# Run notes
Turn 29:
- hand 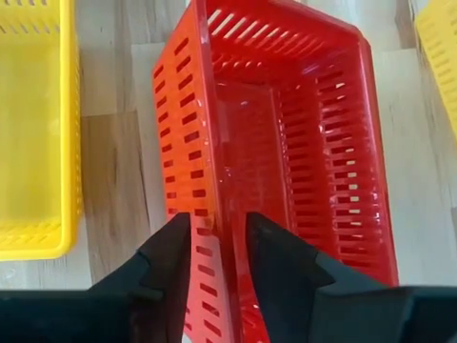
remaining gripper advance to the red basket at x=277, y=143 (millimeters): 104
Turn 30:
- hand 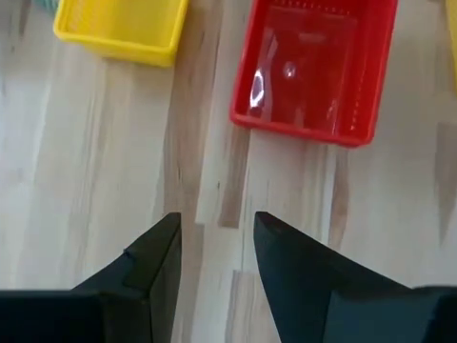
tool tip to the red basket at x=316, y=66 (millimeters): 275
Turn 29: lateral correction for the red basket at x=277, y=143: right
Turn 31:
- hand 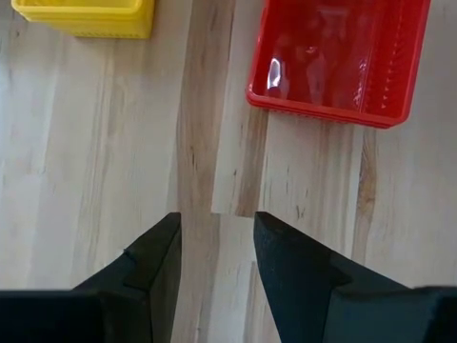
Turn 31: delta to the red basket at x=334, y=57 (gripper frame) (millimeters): right by 123 / up by 60 / forward by 216
